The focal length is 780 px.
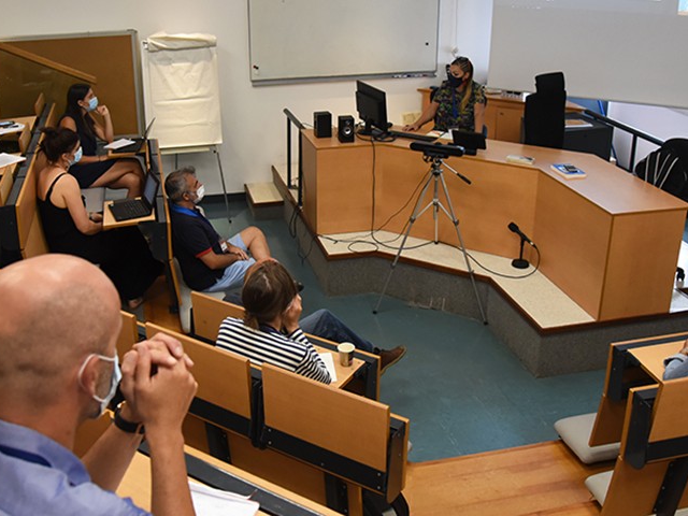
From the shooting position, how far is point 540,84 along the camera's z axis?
6308 mm

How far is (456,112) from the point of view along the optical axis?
6.53 meters

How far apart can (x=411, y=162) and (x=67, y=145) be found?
2421 millimetres

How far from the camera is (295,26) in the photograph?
24.1 ft

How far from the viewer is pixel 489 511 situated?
3.36 meters

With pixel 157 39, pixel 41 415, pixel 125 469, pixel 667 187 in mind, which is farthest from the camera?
pixel 157 39

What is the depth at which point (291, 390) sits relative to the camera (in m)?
2.68

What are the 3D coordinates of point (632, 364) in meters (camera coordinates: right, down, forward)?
(1.32, 0.49, 3.62)

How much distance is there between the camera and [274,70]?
7451 millimetres

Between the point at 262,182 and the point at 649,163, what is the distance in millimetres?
3771

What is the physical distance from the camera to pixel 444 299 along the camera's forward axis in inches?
216

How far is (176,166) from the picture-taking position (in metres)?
7.49

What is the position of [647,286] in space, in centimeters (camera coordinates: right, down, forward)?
(179, 17, 465)

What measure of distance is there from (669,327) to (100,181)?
13.0 ft

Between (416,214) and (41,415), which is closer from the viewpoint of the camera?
(41,415)

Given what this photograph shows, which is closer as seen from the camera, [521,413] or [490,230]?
[521,413]

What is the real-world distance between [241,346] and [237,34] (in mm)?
4883

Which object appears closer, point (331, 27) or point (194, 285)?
point (194, 285)

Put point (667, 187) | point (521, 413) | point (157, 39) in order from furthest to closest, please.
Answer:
point (157, 39) → point (667, 187) → point (521, 413)

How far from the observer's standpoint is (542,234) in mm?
5280

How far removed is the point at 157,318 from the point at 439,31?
4552 millimetres

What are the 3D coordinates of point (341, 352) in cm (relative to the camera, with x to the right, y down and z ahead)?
(-1, 39, 326)

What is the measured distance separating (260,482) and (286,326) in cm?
134
